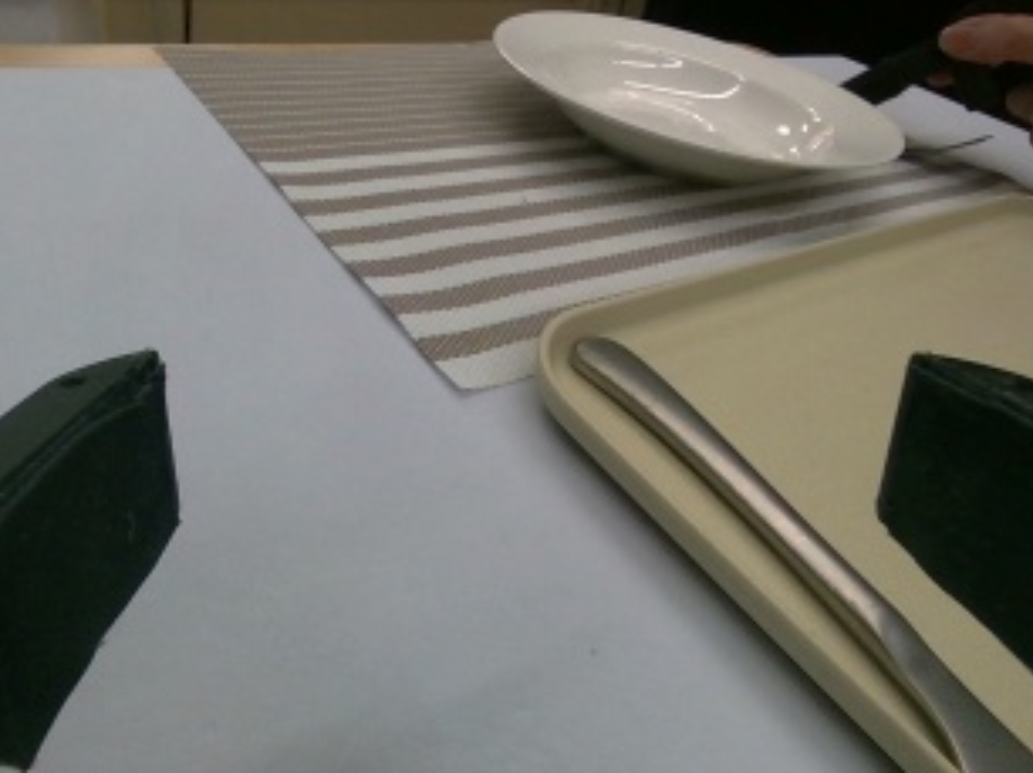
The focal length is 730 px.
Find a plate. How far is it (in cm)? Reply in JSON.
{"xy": [703, 106], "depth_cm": 43.4}
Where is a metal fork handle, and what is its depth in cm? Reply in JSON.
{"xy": [852, 609], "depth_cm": 15.7}
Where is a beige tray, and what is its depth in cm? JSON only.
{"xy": [1014, 285], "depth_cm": 32.2}
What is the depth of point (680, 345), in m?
0.24
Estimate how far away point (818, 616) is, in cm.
16.0
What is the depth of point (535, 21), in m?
0.42
